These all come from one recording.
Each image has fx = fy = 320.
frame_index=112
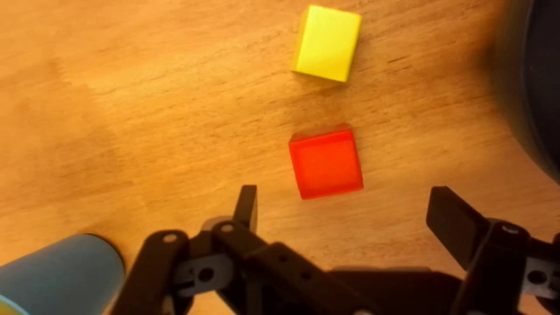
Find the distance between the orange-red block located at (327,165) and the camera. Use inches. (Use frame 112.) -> Around 7.2 inches
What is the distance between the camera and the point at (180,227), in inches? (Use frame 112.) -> Around 9.3 inches
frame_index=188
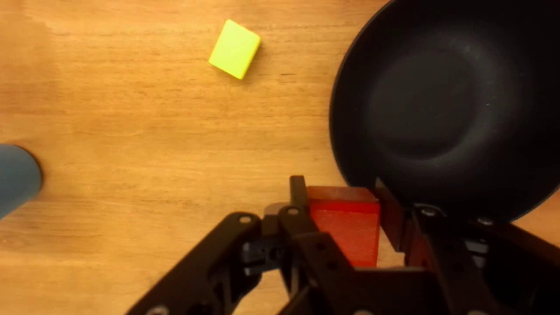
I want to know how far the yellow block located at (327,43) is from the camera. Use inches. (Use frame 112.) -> Around 6.6 inches
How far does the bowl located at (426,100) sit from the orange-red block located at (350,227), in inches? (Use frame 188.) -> Around 6.4 inches
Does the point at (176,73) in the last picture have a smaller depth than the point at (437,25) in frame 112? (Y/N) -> N
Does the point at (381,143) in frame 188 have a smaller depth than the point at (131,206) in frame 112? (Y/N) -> N
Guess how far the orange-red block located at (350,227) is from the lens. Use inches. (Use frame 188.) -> Around 6.1 inches
